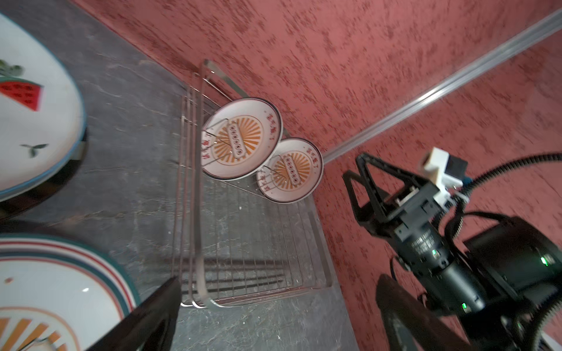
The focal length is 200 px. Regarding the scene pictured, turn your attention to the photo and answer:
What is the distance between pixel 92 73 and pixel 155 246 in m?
0.270

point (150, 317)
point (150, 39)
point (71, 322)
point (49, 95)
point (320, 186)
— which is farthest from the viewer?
point (320, 186)

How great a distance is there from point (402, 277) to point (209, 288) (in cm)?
64.2

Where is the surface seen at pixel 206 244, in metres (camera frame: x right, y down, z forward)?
(-0.124, 0.112, 0.338)

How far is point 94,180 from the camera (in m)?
0.248

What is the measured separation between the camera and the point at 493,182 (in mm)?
594

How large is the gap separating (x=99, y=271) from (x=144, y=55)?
0.407 metres

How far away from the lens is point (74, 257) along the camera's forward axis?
184 millimetres

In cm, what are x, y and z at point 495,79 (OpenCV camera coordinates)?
(72.7, -29.6, 65.8)

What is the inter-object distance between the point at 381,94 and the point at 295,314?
69.7 centimetres

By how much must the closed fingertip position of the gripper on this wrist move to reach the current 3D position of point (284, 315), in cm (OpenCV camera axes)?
(1.4, 22.8, 32.0)

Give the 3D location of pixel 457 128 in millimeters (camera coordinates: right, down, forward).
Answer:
(621, -147, 683)

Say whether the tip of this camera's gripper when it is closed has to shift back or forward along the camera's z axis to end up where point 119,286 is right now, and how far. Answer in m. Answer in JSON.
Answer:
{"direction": "forward", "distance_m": 0.106}

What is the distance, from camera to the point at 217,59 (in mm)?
478

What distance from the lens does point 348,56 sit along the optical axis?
0.545 metres

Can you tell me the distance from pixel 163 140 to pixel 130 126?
2.07 inches

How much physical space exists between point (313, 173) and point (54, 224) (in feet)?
1.408

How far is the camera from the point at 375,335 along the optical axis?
2.143ft

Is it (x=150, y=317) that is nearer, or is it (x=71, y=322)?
(x=150, y=317)

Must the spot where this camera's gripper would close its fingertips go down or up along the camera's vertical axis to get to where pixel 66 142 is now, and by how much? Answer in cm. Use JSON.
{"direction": "up", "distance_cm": 8.2}

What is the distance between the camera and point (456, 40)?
58.2 centimetres

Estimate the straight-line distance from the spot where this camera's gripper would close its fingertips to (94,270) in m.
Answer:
0.207

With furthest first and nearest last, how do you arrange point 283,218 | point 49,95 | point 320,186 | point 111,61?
point 320,186 > point 283,218 > point 111,61 > point 49,95

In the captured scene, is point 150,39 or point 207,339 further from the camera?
point 150,39

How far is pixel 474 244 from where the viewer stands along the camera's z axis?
0.228 metres

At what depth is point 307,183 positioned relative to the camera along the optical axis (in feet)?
1.582

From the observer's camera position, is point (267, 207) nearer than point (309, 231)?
Yes
